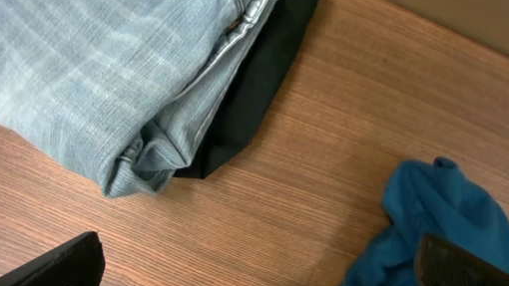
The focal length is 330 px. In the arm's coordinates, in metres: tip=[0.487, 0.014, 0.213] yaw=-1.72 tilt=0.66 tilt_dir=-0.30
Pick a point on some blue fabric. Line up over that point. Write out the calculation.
Blue fabric: pixel (435, 203)
Where the gripper would land: (233, 212)
Offset right in the picture ≈ 0.188 m
Offset up in the picture ≈ 0.010 m
Picture right, in the arm's axes = (cos(yaw), sin(yaw)) = (cos(-1.72), sin(-1.72)) = (-0.149, -0.989)
Picture up, in the arm's axes = (-sin(yaw), cos(yaw)) = (0.989, -0.149)
Move = offset right × picture right + offset up × picture up = 0.188 × (-0.149, -0.989) + 0.010 × (0.989, -0.149) = (-0.018, -0.187) m
Target = tip + move = (0.487, 0.014) + (-0.018, -0.187) = (0.469, -0.173) m
Distance to move = √((-0.018)² + (-0.187)²) = 0.188 m
Already lined up (within 0.02 m)? 0.188 ≥ 0.02, so no
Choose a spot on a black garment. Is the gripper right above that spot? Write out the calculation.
Black garment: pixel (264, 67)
Where the gripper would land: (233, 212)
Offset right in the picture ≈ 0.023 m
Offset up in the picture ≈ 0.131 m
Picture right, in the arm's axes = (cos(yaw), sin(yaw)) = (cos(-1.72), sin(-1.72)) = (-0.149, -0.989)
Picture up, in the arm's axes = (-sin(yaw), cos(yaw)) = (0.989, -0.149)
Move = offset right × picture right + offset up × picture up = 0.023 × (-0.149, -0.989) + 0.131 × (0.989, -0.149) = (0.126, -0.042) m
Target = tip + move = (0.487, 0.014) + (0.126, -0.042) = (0.613, -0.028) m
Distance to move = √(0.126² + (-0.042)²) = 0.133 m
Lined up (within 0.02 m)? 0.133 ≥ 0.02, so no
